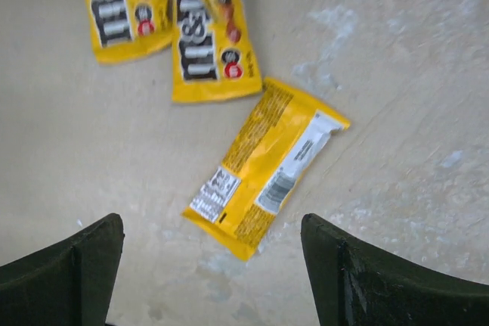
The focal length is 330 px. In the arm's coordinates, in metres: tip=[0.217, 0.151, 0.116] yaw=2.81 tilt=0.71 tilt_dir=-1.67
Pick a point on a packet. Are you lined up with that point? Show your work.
Packet: pixel (234, 207)
Spot straight below the gripper: (237, 182)
Error right in the image ≈ -0.002 m
Error up in the image ≈ -0.020 m
Image right, in the arm's axes = (cos(yaw), sin(yaw)) = (cos(2.81), sin(2.81)) = (-0.946, 0.326)
Image up, in the arm's axes = (-sin(yaw), cos(yaw)) = (-0.326, -0.946)
Move = error right × image right + error up × image up = -0.002 × (-0.946, 0.326) + (-0.020) × (-0.326, -0.946) = (0.008, 0.018) m
New position = tip + move = (0.217, 0.151) + (0.008, 0.018) = (0.225, 0.169) m
Distance to move = √(0.008² + 0.018²) = 0.01970 m
Lined up (within 0.02 m)? 0.01970 < 0.02, so yes
